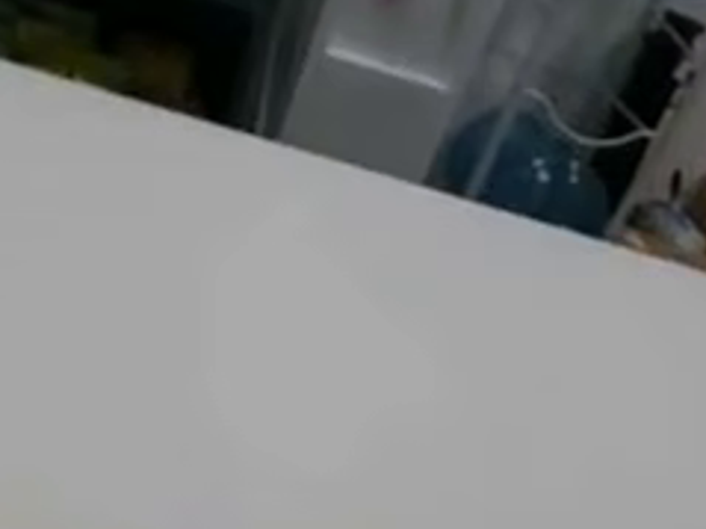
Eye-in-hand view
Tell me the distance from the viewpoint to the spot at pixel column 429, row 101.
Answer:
Around 1.77 meters
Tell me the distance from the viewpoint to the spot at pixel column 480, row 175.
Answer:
Around 1.89 meters
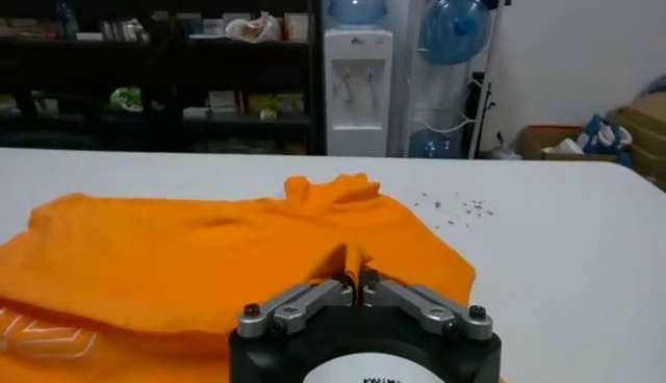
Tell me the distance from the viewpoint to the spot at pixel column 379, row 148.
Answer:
Around 1.69 meters
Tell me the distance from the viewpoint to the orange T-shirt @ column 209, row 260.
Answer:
Around 0.39 meters
